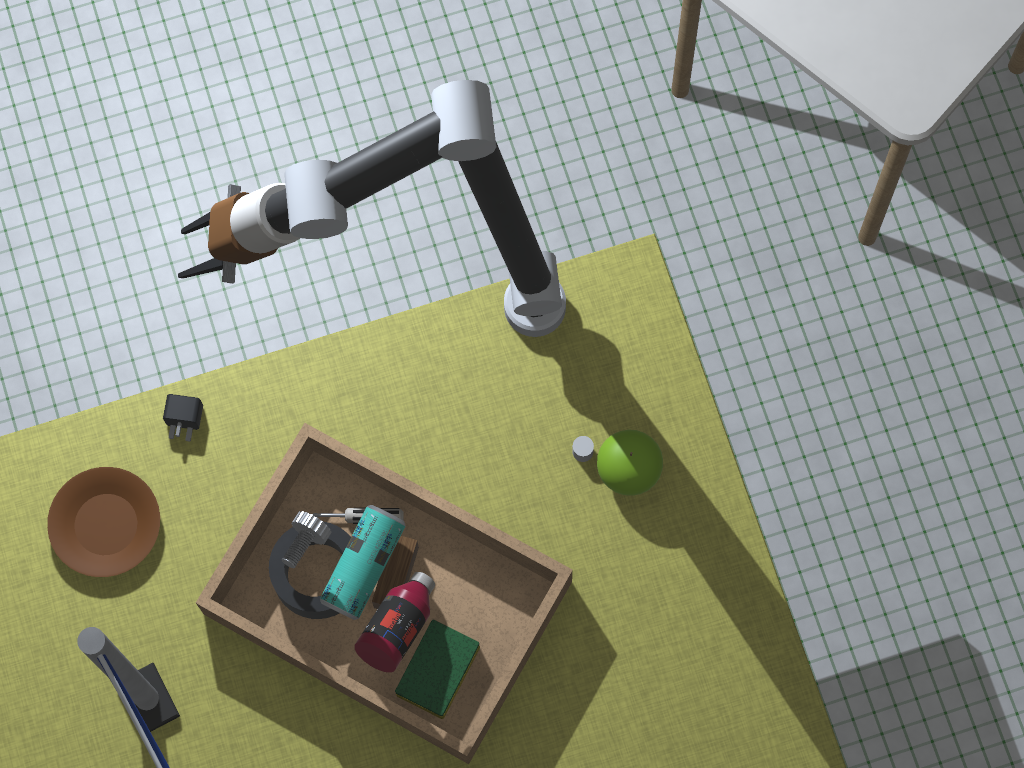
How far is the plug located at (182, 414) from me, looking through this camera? About 3.17 m
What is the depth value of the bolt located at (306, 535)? About 3.08 m
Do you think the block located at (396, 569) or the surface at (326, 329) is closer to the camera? The block located at (396, 569)
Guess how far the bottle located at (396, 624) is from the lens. About 3.03 m
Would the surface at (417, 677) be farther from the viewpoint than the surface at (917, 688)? No
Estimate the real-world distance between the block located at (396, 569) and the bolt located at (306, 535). About 0.12 m
